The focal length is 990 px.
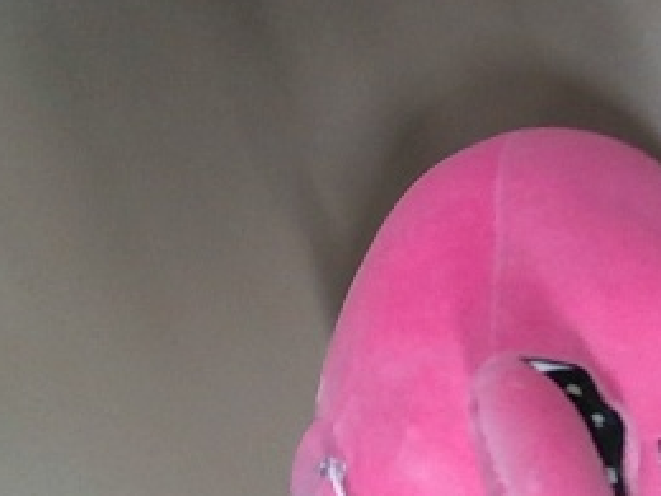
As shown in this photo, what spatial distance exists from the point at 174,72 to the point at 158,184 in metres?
0.049

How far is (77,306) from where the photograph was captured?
1.522ft

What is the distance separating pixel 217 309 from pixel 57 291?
77 mm

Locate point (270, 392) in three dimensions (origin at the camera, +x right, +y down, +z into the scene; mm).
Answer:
(-24, 62, 442)

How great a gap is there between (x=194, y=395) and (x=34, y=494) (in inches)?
3.95

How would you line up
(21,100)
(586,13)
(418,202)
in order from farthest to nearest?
1. (21,100)
2. (586,13)
3. (418,202)

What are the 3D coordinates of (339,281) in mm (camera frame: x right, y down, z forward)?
(5, 13, 420)

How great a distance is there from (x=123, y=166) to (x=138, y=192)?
0.013 meters

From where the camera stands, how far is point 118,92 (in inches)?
17.09

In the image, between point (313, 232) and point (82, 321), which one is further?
point (82, 321)

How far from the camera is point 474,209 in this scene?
0.967 feet

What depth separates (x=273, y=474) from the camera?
0.451 m

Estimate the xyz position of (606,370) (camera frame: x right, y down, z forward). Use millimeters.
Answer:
(75, 33, 264)

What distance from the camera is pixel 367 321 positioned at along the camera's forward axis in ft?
0.991

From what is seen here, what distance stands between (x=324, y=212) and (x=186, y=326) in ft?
0.274

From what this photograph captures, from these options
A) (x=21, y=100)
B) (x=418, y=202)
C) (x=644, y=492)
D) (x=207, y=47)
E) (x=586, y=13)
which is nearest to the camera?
(x=644, y=492)

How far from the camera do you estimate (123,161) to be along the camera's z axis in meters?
0.440

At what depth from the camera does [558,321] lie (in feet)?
0.873

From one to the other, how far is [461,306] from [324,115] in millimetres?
152

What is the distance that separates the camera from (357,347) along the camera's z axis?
0.302 m

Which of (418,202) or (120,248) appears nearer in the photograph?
(418,202)

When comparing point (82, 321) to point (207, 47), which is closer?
point (207, 47)

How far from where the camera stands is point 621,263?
276 mm
